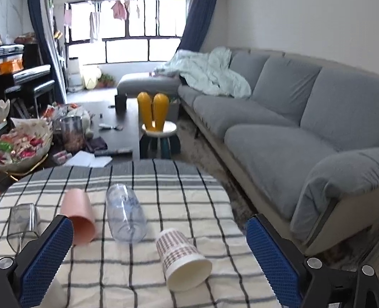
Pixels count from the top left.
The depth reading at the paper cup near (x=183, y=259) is 28.6 centimeters.
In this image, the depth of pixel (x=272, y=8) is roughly 194.2 centimeters.
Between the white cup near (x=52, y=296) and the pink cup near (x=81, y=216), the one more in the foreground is the white cup.
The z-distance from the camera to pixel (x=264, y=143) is 103.9 centimeters.
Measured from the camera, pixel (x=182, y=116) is 263.6 centimeters away.
